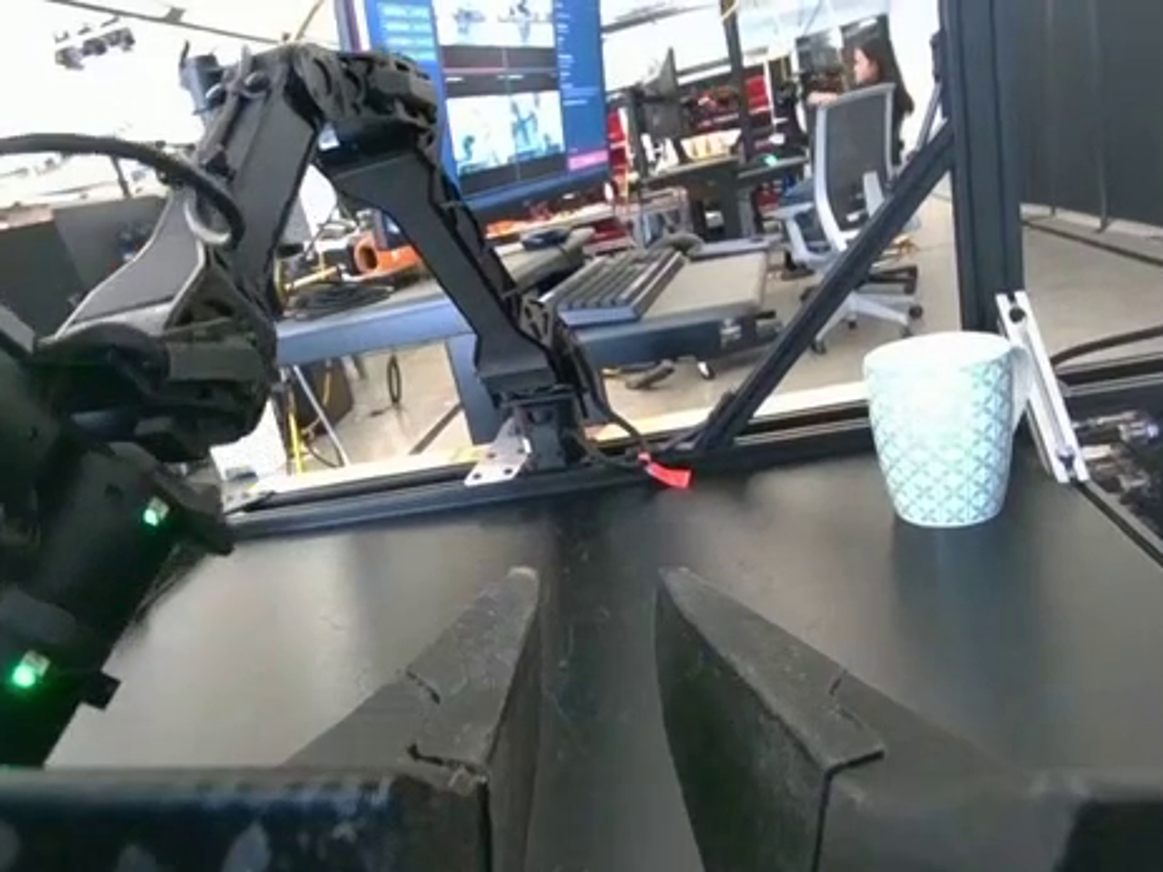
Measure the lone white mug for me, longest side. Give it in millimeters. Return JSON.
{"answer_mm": 125}

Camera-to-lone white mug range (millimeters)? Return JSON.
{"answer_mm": 477}

